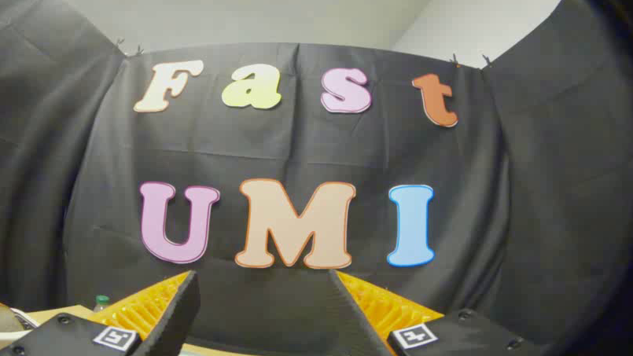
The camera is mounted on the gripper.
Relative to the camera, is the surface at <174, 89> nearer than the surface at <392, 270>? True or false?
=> False
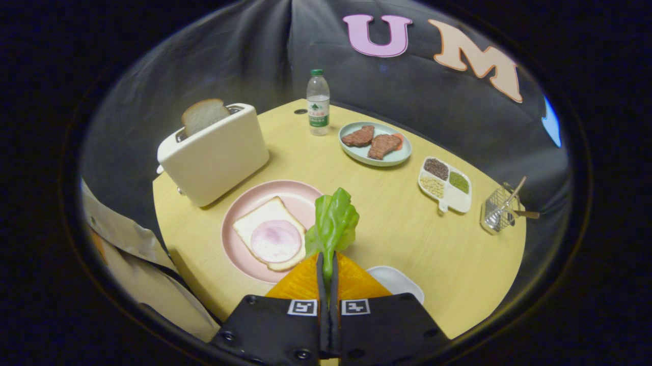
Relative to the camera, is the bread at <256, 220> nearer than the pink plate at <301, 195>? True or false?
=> True
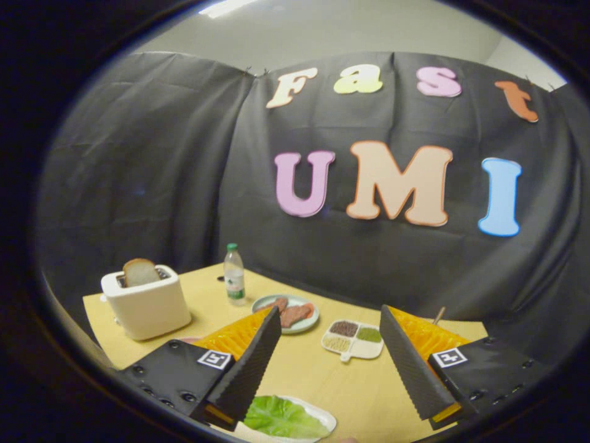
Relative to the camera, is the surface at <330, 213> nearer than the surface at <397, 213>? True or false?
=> False
